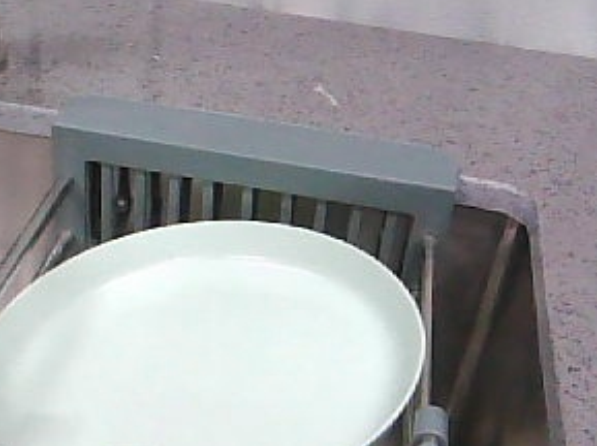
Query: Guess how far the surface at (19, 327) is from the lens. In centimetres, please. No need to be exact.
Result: 43
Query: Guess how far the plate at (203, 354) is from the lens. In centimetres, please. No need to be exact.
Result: 44
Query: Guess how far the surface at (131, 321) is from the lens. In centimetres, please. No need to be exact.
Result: 46
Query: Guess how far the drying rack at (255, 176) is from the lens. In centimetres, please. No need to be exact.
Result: 49
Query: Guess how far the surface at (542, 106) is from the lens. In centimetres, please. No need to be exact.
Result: 56
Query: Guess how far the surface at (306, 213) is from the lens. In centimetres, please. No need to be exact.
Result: 49
